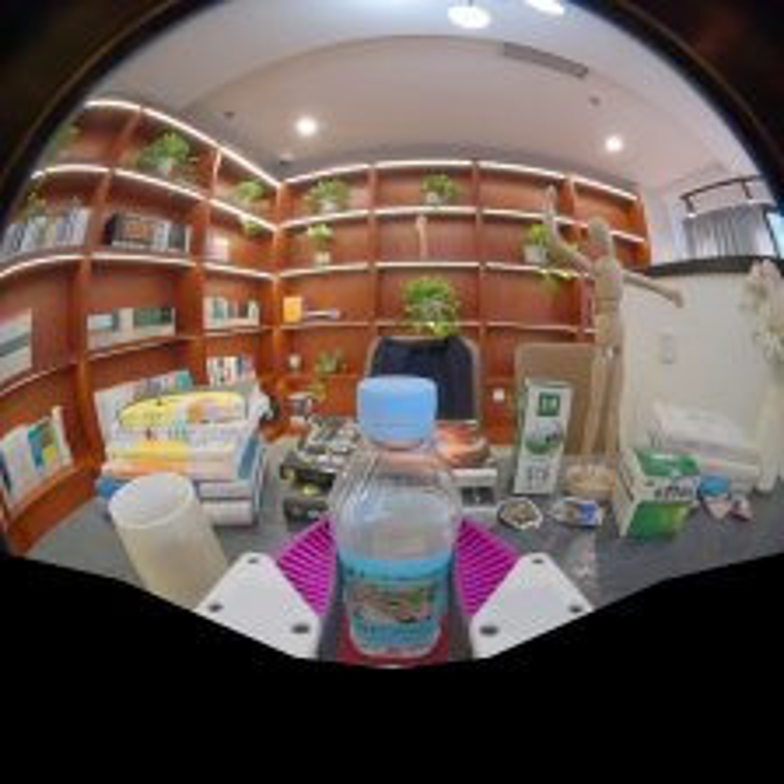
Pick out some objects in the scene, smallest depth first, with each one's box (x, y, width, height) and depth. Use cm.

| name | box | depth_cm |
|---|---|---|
| white cup | [108, 472, 120, 137] | 13.5 |
| wooden mannequin | [542, 186, 140, 314] | 24.8 |
| green and white box | [511, 382, 63, 112] | 30.0 |
| book | [434, 420, 63, 66] | 36.5 |
| chair | [514, 343, 92, 112] | 88.2 |
| dark jacket | [371, 336, 101, 84] | 91.4 |
| green potted plant | [231, 182, 39, 32] | 166.6 |
| green potted plant | [525, 224, 49, 70] | 186.7 |
| green potted plant | [420, 175, 38, 31] | 190.8 |
| green potted plant | [304, 178, 46, 36] | 200.3 |
| green potted plant | [402, 276, 56, 60] | 209.5 |
| green potted plant | [298, 224, 38, 42] | 212.9 |
| wooden bookshelf | [0, 102, 651, 451] | 223.7 |
| green potted plant | [308, 350, 38, 52] | 243.9 |

